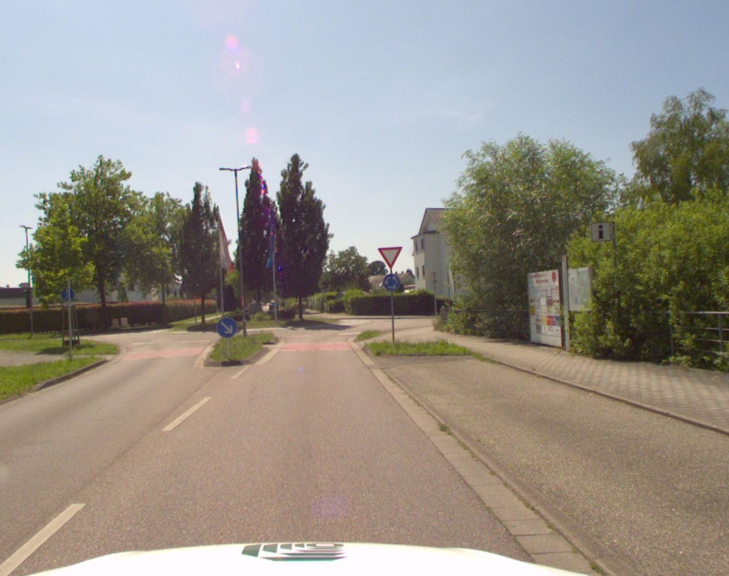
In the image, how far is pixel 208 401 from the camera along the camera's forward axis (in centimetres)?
999

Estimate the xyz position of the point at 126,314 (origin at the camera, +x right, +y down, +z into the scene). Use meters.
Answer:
(-25.39, 2.80, 63.19)

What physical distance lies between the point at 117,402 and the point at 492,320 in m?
15.9

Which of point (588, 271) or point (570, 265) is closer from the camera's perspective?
point (588, 271)

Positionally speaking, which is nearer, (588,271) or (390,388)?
(390,388)

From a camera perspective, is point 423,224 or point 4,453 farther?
point 423,224

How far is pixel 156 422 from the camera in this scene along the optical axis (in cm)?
814

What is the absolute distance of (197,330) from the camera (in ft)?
129

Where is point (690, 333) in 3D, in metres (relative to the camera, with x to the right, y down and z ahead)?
(5.77, 0.83, 12.09)

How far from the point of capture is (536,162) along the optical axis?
835 inches

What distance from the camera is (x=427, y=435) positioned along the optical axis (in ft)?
24.6

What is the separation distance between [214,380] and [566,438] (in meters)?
8.14

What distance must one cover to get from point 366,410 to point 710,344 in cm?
733

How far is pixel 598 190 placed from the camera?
21569 mm

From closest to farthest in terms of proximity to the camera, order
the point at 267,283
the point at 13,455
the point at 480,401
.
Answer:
the point at 13,455 < the point at 480,401 < the point at 267,283

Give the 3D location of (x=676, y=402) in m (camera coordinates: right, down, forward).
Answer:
(3.96, 1.48, 8.63)

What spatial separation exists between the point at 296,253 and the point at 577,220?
24.7 m

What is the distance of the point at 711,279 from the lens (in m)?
12.3

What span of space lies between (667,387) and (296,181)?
35.8 meters

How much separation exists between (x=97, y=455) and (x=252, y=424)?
2195 millimetres

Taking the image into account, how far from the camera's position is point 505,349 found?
17.8m

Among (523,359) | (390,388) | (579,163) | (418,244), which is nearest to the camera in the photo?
(390,388)

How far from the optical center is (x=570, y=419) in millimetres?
8061
